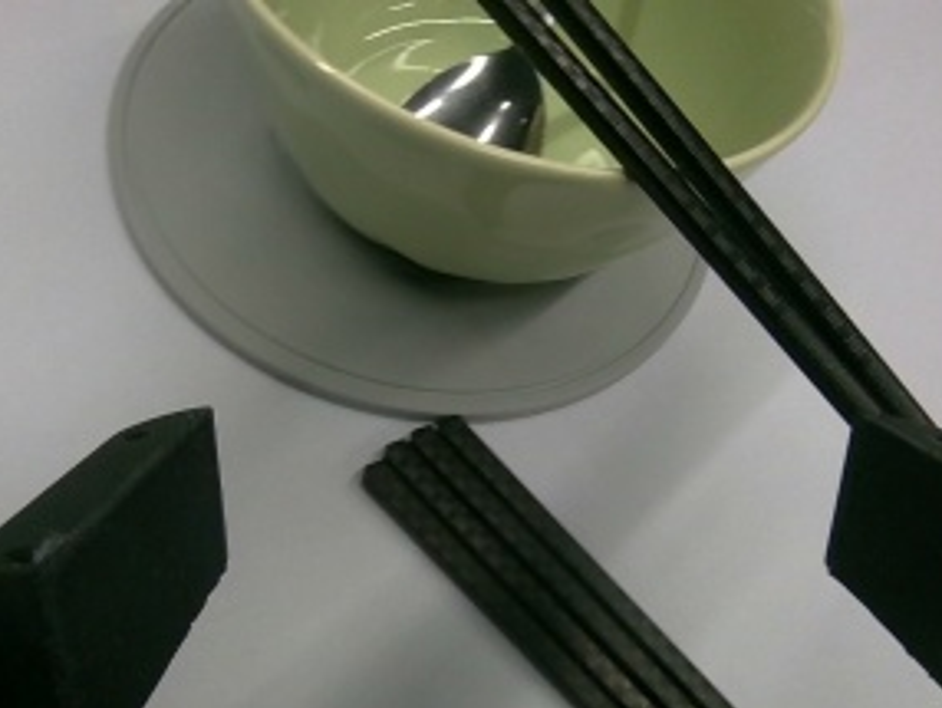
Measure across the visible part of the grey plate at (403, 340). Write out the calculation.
Real size ≈ 13.7 cm
Edges: (113, 117), (614, 380)
Size in the image = √((614 − 113)² + (380 − 117)²) = 566 px
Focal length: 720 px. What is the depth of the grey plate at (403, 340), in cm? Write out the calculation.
Distance = focal length × real size ÷ size in the image = 720 × 13.7 ÷ 566 = 17.4 cm
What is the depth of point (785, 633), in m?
0.16
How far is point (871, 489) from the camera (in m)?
0.09
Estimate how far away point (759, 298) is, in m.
0.09
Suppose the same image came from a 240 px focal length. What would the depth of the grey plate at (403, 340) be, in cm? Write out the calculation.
Distance = focal length × real size ÷ size in the image = 240 × 13.7 ÷ 566 = 5.8 cm
